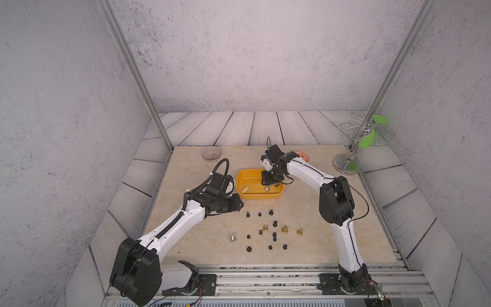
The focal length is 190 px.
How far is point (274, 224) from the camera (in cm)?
89.7
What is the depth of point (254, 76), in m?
0.94
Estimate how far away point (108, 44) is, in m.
0.75
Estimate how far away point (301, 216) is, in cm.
93.7
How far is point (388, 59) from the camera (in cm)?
86.7
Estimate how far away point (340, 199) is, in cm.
60.4
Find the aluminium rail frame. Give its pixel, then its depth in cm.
(391, 285), 75.8 cm
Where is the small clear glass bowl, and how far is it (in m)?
(211, 153), 1.183 m
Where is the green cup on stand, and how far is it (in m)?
(366, 142), 1.018 m
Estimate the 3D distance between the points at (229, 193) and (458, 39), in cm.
91.3
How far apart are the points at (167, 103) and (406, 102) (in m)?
1.14
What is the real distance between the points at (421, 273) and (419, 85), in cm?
75.5
